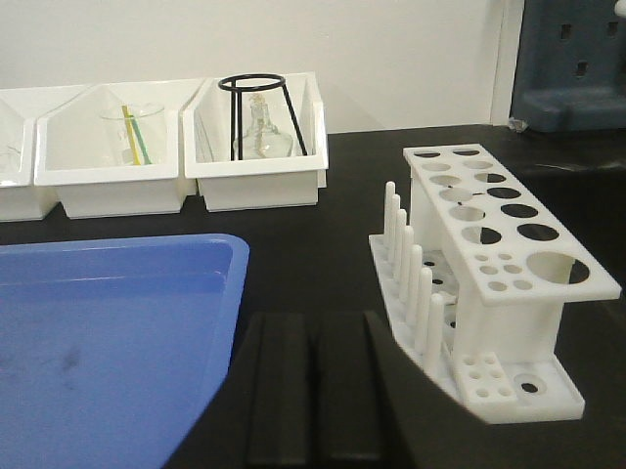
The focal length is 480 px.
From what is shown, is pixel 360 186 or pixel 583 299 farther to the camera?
pixel 360 186

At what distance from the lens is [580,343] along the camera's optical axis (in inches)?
13.53

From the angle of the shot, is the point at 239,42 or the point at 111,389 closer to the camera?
the point at 111,389

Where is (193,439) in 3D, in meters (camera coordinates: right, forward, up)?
(-0.017, 0.070, -0.032)

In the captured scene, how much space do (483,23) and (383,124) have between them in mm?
208

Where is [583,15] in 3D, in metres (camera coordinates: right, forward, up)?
(0.394, 0.709, 0.297)

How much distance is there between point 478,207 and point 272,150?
13.47 inches

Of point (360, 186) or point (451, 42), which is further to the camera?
point (451, 42)

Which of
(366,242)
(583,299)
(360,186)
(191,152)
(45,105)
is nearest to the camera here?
(583,299)

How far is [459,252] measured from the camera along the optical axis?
28.2 cm

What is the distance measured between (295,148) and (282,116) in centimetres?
4.4

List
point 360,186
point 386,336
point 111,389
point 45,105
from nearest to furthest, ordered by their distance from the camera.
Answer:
point 386,336, point 111,389, point 360,186, point 45,105

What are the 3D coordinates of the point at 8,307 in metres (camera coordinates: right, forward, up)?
(-0.261, 0.417, -0.077)

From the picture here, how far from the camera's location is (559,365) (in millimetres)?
309

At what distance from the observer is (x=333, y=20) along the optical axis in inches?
28.61

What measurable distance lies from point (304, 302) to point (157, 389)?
131 mm

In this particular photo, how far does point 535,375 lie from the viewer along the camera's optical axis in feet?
1.010

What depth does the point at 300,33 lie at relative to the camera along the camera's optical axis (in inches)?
28.89

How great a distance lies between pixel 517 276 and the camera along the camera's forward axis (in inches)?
10.15

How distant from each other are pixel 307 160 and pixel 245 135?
0.123 meters

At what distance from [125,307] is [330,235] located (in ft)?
0.669

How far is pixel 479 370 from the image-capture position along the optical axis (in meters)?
0.300

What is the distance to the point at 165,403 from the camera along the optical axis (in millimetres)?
313
